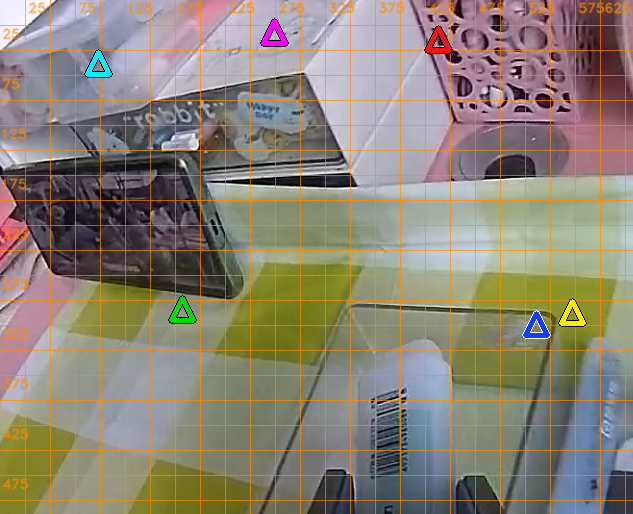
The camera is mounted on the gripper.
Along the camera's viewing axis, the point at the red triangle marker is 32.5 cm out.
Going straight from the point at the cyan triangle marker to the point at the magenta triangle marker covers 7.5 cm.
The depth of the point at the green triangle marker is 34.3 cm.
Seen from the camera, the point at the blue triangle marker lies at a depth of 25.1 cm.
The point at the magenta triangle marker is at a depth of 29.0 cm.
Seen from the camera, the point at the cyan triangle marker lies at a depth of 27.9 cm.
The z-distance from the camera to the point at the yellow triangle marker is 24.7 cm.
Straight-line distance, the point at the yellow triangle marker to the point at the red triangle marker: 15.3 cm.
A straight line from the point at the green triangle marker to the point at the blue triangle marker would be 17.5 cm long.
